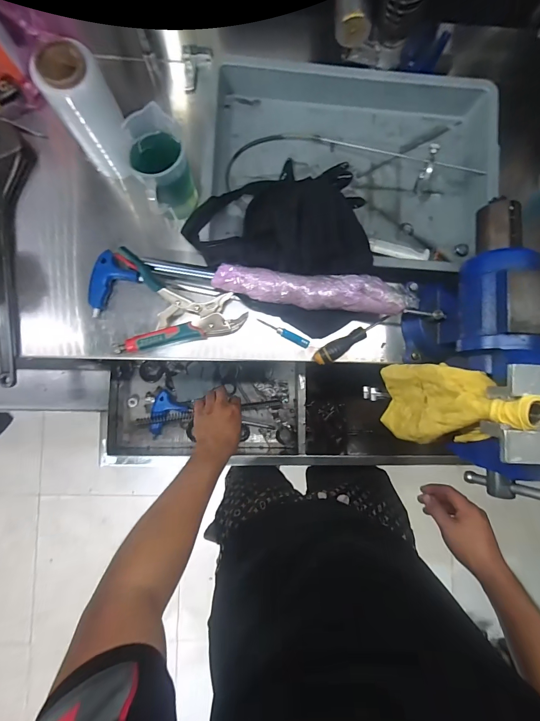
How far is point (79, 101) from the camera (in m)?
0.454
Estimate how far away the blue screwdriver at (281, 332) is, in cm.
56.9
